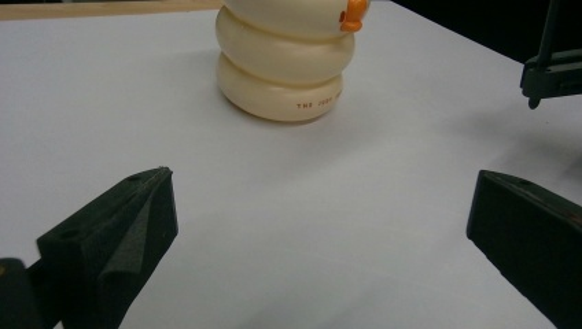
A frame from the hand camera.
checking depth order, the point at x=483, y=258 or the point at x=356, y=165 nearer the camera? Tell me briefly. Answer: The point at x=483, y=258.
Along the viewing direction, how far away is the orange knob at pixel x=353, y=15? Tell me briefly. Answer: Maybe 7.0 inches.
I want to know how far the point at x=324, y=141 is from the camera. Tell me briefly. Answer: Roughly 8.8 inches.
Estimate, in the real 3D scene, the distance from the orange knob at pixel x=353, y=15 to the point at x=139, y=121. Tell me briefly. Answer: 6.1 inches or so.
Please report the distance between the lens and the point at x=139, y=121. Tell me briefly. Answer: Somewhere near 8.0 inches.
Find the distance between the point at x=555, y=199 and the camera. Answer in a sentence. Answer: The point at x=555, y=199 sits about 2.8 inches away.
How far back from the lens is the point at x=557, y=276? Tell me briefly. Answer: Close to 2.5 inches.
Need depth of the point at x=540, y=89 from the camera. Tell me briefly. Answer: 8.5 inches.
